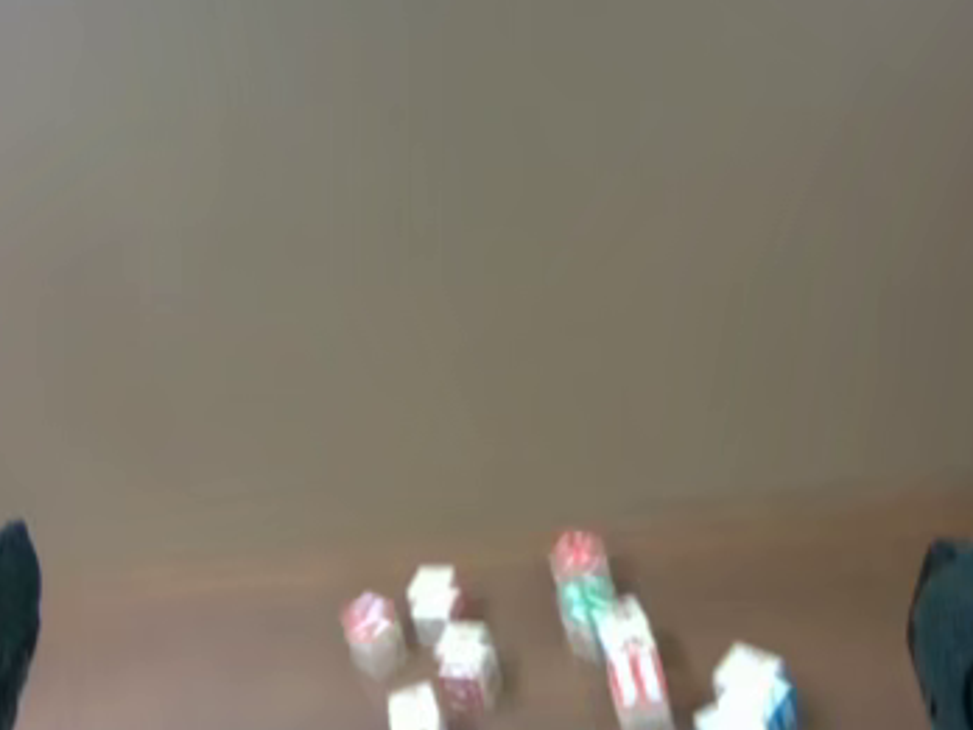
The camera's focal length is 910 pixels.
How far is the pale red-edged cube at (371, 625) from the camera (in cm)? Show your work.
Actual span ≈ 5.5 cm
Edges: (362, 598), (388, 675)
Apparent span = √((388 - 362)² + (675 - 598)²) = 81 px
Depth = focal length × actual span / apparent span = 910 × 5.5 / 81 = 61.8 cm
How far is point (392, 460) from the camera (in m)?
0.750
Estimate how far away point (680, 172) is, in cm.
61.9
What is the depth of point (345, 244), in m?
0.685
